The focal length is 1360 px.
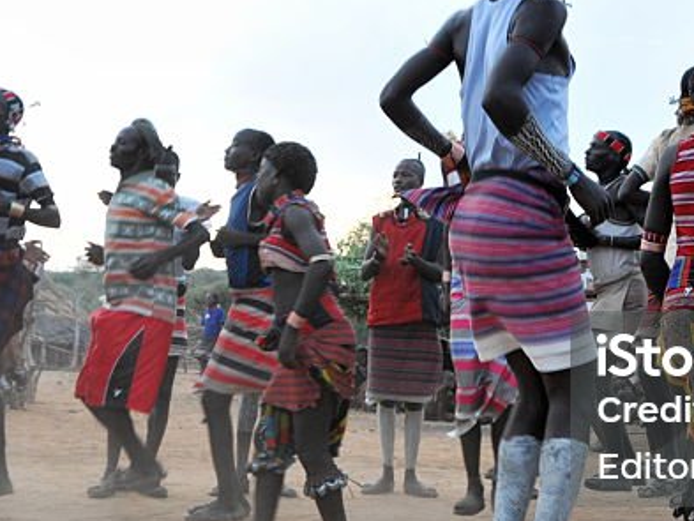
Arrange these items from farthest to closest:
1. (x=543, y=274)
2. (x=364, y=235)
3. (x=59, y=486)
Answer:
1. (x=364, y=235)
2. (x=59, y=486)
3. (x=543, y=274)

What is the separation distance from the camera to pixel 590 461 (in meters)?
11.6

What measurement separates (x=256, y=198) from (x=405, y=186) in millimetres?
2504

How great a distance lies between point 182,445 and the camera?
13274mm

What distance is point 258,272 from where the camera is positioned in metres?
7.33

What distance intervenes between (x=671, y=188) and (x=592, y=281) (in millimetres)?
3908

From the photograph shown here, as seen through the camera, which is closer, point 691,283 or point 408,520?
point 691,283

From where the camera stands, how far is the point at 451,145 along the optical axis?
16.0 feet

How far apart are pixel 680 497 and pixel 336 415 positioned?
6.10ft

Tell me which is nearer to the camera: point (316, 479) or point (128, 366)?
point (316, 479)

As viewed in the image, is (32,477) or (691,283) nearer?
(691,283)

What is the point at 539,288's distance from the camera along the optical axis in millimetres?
4174

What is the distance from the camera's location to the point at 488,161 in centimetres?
429

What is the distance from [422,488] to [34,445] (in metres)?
4.74

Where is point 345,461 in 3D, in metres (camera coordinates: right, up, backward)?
(-0.01, -1.82, -12.33)

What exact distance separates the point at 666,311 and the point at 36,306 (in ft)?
48.8

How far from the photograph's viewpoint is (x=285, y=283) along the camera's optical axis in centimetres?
652

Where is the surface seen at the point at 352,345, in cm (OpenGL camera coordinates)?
(3, -39, -621)

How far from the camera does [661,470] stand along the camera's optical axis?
8.39 m

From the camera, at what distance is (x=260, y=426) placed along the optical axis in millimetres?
6334

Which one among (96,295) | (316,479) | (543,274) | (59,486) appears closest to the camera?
(543,274)

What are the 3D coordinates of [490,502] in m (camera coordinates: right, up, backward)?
(0.91, -1.55, -8.69)

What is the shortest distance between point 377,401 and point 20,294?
2356 mm
